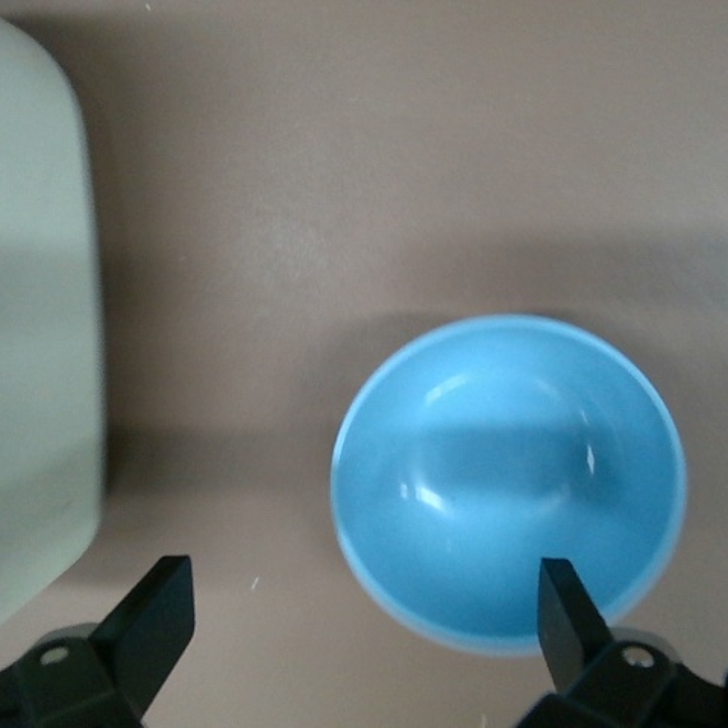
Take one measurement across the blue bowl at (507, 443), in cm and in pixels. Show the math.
True span ≈ 13.6 cm
Edges: (342, 546), (670, 418)
Span in pixels = sqrt((670 - 342)^2 + (546 - 418)^2) = 352 px
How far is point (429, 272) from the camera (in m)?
0.261
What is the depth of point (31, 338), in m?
0.207
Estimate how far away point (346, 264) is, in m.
0.262
